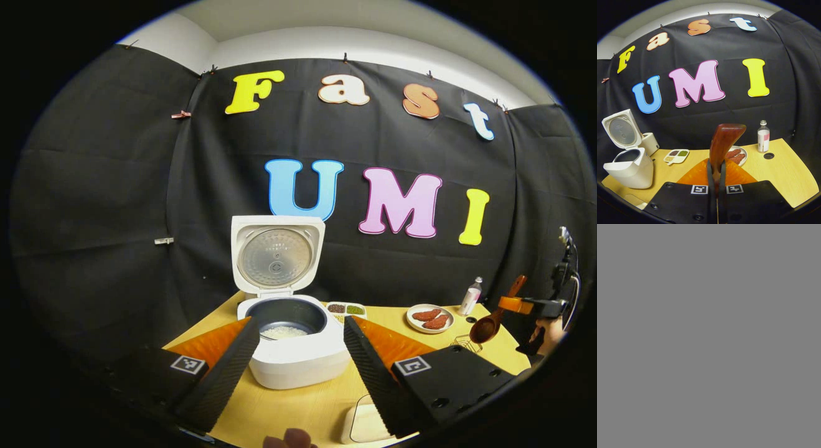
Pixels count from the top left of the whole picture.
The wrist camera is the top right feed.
### How far does the camera sit from the bottle @ [763, 136]? Tell me briefly.
390 mm, roughly.

### Along the viewing direction, how far away is the point at [699, 93]? Tell me briefly.
I'd say 647 mm.

### does the camera sit more than 200 mm from the divided bean dish @ [676, 155]
(Y/N)
Y

### Could you estimate how much farther the point at [788, 157] is from the camera than the wooden spoon @ [723, 141]? Tell me briefly.
208 mm more distance.

